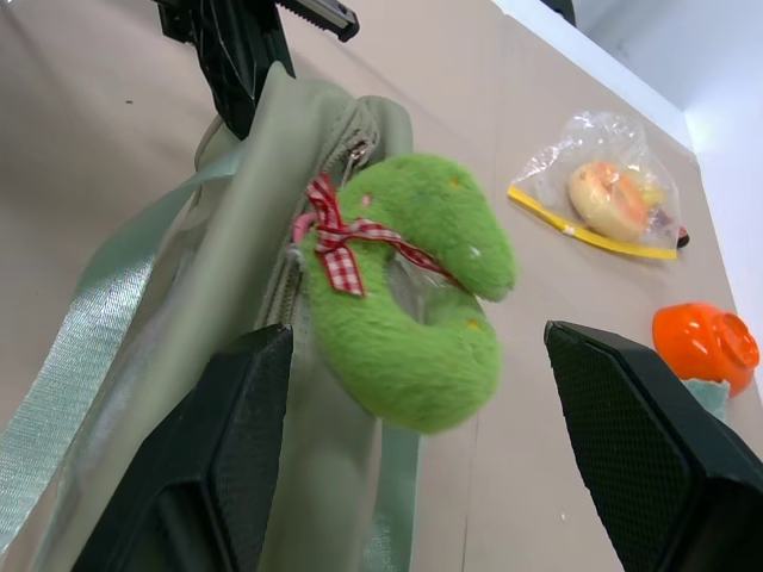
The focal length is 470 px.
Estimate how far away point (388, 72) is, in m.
0.421
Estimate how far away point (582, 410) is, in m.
0.091
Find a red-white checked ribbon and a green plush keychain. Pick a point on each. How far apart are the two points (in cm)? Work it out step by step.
Red-white checked ribbon: pixel (337, 259), depth ~ 11.1 cm
Green plush keychain: pixel (425, 375), depth ~ 9.7 cm
Difference across the image ~ 3.1 cm
Depth difference = 11.1 - 9.7 = 1.4 cm
Total distance = sqrt(difference across the image**2 + depth difference**2) = sqrt(3.1**2 + 1.4**2) = 3.4 cm
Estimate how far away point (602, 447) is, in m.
0.080
